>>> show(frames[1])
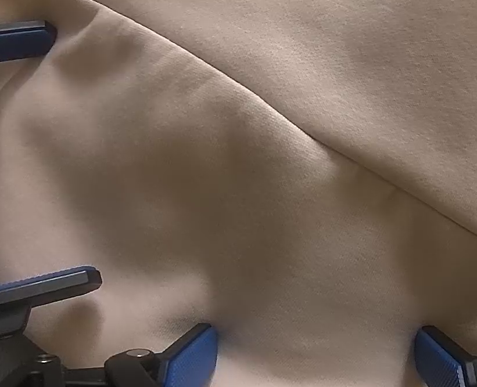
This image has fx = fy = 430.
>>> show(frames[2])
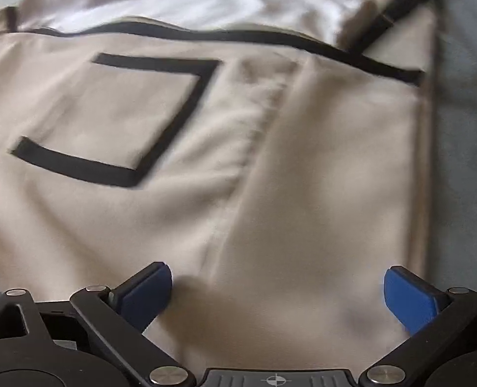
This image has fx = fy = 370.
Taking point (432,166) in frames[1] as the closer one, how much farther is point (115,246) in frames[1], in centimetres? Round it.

3 centimeters

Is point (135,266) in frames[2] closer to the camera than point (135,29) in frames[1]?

No

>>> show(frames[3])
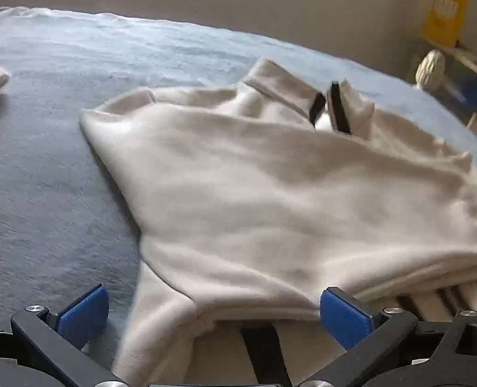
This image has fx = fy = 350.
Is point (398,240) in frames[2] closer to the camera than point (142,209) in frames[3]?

Yes

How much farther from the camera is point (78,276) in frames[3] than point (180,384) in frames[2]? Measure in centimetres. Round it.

9 centimeters

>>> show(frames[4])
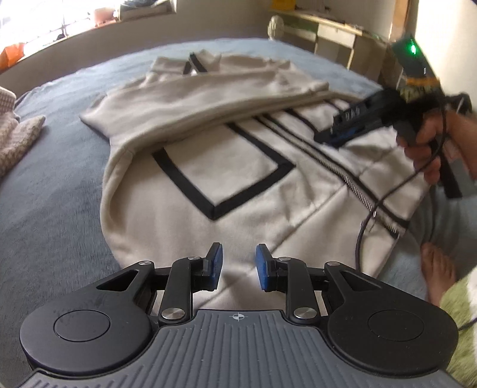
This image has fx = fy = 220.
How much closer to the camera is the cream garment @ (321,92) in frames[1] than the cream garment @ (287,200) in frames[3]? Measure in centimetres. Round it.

11 centimeters

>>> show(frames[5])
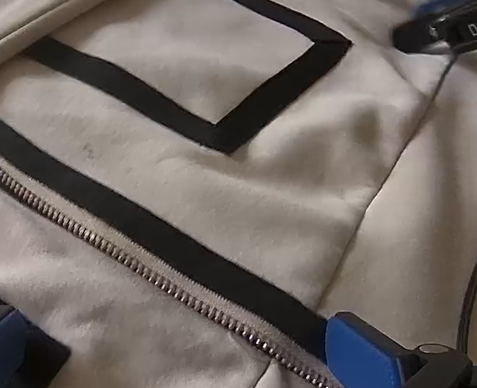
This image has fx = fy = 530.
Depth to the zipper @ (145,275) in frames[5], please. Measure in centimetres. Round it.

16 centimeters

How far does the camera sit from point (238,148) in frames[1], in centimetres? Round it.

13 centimeters

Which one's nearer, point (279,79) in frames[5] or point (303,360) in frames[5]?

Point (303,360) in frames[5]

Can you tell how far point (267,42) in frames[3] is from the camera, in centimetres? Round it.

71 centimeters

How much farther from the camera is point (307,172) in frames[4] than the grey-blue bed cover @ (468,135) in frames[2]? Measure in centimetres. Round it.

5 centimeters

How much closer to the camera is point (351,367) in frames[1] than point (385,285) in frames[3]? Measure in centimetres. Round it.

6 centimeters

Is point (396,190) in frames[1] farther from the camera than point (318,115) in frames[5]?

No

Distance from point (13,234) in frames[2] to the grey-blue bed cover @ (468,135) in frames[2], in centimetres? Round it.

27 centimeters

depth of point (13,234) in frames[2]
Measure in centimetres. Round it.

17 centimeters

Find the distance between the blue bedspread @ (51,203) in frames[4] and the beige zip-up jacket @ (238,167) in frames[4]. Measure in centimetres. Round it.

23 centimeters

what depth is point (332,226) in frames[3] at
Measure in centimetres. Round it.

23 centimeters

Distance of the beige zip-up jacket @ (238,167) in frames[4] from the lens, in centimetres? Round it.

24 centimeters

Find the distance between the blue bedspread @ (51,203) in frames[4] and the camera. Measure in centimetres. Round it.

19 centimeters

